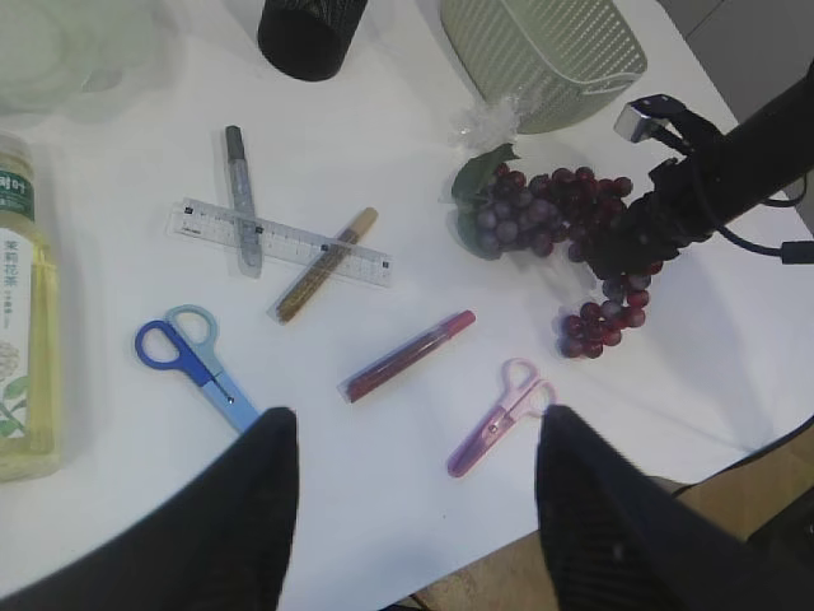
Along the gripper's forward direction, how far do the fingertips have left to the blue scissors at 196,359?
Along where the gripper points, the separation between its tips and the blue scissors at 196,359 is 26.3 cm.

distance gripper fingertips→the bottle at 29,346?
From the fingertips, the distance to the bottle at 29,346 comes to 28.5 cm.

Find the depth of the ruler at 196,219.
The camera sees the ruler at 196,219 at a depth of 44.9 cm.

